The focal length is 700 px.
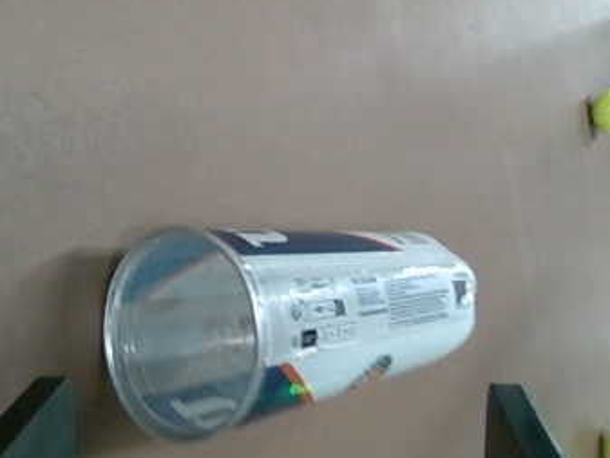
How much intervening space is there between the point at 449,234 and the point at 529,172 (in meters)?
0.229

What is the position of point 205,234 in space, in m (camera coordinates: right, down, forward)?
(-0.039, 0.002, 0.276)

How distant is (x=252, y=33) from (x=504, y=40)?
420 mm

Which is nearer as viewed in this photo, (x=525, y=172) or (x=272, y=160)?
(x=272, y=160)

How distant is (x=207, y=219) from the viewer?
32.6 centimetres

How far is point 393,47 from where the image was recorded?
49.2 centimetres

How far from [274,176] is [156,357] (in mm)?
120

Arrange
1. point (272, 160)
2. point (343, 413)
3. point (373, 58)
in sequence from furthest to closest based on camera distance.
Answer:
point (373, 58) → point (343, 413) → point (272, 160)

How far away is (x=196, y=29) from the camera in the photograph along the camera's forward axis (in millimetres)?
326

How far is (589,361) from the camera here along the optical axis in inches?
34.16

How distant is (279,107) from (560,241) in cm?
53.6

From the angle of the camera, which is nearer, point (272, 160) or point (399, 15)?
point (272, 160)

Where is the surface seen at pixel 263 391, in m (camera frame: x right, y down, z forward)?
(-0.015, 0.059, 0.267)

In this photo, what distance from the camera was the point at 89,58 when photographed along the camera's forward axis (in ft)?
0.901

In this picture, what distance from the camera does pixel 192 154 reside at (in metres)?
0.320

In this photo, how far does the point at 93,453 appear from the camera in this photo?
0.270 metres

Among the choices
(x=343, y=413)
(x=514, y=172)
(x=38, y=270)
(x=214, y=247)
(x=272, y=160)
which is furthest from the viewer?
(x=514, y=172)

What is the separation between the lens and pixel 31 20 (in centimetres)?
25.3

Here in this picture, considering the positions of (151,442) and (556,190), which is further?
(556,190)

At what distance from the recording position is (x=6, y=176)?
0.801ft

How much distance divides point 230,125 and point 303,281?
101 mm

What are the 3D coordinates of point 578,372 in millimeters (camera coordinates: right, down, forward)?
(317, 164, 823)

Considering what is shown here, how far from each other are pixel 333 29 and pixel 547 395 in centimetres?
47.0
